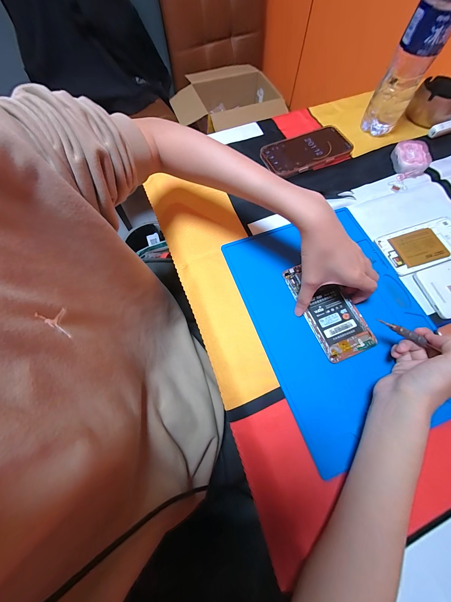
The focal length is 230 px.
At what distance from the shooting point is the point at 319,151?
42.5 cm

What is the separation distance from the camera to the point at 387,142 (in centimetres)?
45.6

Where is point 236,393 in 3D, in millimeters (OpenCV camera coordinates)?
(14, 116, 285)

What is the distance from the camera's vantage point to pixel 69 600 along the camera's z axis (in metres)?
0.155

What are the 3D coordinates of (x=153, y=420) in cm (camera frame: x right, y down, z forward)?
(-10.9, 18.3, 34.7)

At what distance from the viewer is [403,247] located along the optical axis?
1.162ft

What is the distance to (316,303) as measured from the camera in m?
0.318

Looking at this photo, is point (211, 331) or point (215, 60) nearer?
point (211, 331)

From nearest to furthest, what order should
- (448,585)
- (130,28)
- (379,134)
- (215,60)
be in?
1. (448,585)
2. (379,134)
3. (130,28)
4. (215,60)

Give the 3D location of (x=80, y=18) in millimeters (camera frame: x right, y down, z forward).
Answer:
(-517, -1008, 812)

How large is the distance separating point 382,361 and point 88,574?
1.156 ft

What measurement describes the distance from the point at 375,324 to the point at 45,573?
392mm

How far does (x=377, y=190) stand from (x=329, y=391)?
1.196 ft

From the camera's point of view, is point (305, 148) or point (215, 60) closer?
point (305, 148)

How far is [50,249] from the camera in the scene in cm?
21.0

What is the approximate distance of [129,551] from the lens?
197 mm

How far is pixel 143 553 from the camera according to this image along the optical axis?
205 mm

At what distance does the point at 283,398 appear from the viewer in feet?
0.913

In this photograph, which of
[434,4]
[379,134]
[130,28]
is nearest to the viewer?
[434,4]

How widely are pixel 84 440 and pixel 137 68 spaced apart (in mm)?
1350

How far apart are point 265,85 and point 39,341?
1.191 meters

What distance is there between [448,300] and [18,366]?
0.495m

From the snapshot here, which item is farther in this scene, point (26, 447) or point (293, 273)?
point (293, 273)
